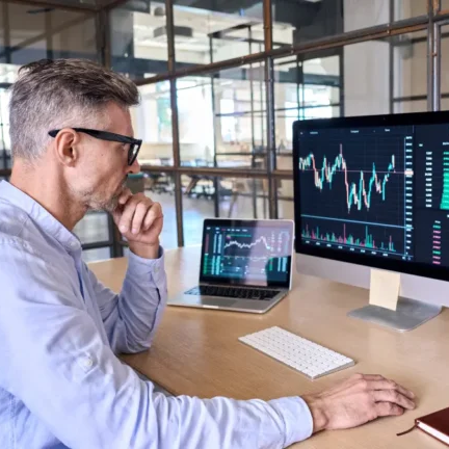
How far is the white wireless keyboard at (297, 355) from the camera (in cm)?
128.9
